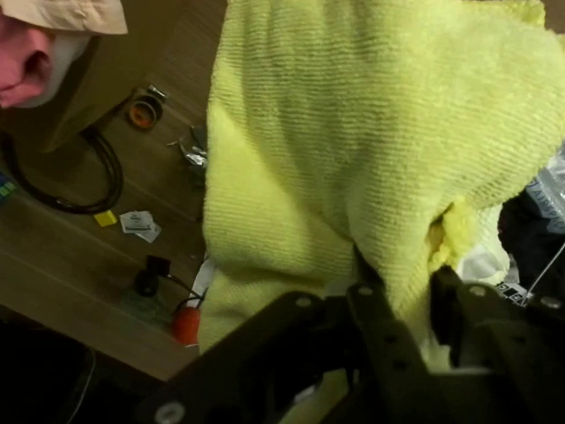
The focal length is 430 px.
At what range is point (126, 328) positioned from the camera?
1034 millimetres

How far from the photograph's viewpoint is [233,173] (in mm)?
157

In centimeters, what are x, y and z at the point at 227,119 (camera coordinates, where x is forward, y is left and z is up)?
(15.9, 2.0, 3.3)

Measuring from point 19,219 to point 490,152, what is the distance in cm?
95.5

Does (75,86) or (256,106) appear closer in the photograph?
(256,106)

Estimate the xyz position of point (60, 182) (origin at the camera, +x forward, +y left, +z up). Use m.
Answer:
(0.836, 0.406, 0.055)

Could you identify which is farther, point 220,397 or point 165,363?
point 165,363

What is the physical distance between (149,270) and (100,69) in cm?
56.9

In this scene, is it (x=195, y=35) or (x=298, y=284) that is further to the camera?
(x=195, y=35)

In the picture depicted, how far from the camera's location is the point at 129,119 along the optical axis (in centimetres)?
75.5

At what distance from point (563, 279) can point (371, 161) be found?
27.76 inches

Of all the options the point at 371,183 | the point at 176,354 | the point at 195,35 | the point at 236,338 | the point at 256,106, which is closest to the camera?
the point at 236,338

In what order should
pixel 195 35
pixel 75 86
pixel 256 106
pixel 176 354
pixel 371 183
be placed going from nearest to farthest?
pixel 371 183, pixel 256 106, pixel 75 86, pixel 195 35, pixel 176 354

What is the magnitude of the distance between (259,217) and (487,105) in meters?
0.082

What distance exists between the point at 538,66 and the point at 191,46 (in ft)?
2.072

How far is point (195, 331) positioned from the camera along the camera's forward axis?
0.949 metres

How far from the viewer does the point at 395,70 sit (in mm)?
121

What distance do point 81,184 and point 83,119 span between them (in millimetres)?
364

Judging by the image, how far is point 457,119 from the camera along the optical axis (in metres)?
0.122

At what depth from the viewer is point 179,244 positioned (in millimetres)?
892

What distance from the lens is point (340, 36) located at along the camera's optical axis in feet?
0.428

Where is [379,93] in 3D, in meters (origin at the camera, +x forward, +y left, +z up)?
(0.123, -0.028, 0.034)

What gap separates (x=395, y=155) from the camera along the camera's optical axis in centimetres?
12.4
